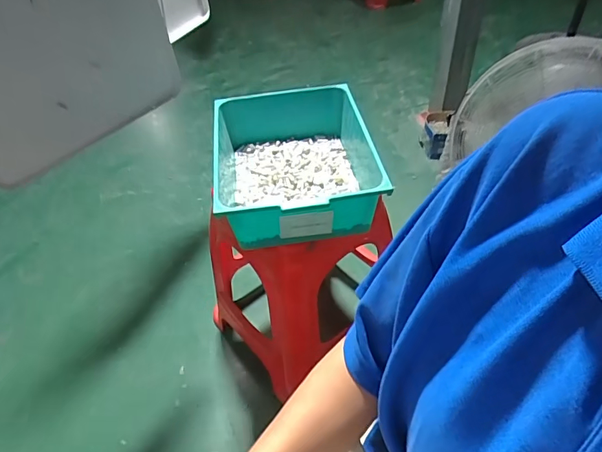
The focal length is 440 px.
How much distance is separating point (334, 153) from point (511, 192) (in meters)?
0.680

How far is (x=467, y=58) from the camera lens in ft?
5.945

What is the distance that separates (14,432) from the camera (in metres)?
0.986

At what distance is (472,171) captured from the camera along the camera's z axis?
0.914 feet

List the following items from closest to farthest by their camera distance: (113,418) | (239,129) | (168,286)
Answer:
(239,129) < (113,418) < (168,286)

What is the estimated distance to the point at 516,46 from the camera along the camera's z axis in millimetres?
2204

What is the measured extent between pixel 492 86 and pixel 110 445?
1370 millimetres

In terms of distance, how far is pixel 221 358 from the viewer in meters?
1.157

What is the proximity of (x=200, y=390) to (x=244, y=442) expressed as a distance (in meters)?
0.163

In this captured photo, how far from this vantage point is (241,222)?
69.0 centimetres

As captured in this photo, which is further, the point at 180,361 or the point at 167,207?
the point at 167,207

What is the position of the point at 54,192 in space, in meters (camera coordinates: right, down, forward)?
(-0.846, -0.116, 1.509)

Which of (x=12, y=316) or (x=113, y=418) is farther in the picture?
(x=12, y=316)

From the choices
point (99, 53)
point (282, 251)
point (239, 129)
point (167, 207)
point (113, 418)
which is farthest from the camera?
point (167, 207)

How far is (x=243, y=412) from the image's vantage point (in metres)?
1.045

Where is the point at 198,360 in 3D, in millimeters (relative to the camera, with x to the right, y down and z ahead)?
(-266, 348, 1140)

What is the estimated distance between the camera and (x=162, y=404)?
105.1cm

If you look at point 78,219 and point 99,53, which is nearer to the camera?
point 99,53

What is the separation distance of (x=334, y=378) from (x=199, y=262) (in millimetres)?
1025

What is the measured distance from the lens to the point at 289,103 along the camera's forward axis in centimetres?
88.7

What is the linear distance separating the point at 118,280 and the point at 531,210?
1.218 m

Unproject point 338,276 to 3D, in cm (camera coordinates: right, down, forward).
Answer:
(10.5, 14.1, 122.0)

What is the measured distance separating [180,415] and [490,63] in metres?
2.109
